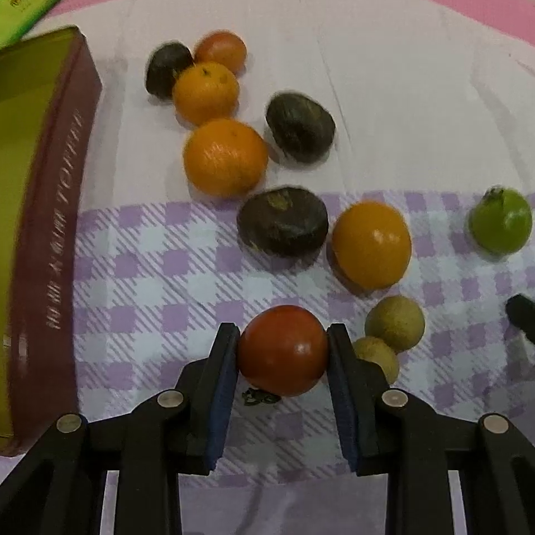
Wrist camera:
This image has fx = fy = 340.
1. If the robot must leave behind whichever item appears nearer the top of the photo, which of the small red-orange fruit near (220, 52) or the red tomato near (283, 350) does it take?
The red tomato.
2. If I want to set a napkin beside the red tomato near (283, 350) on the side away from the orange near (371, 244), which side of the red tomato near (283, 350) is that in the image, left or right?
Left.
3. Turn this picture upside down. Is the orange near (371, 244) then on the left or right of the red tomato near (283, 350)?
Left.
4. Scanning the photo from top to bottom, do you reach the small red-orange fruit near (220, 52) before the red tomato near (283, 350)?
Yes.
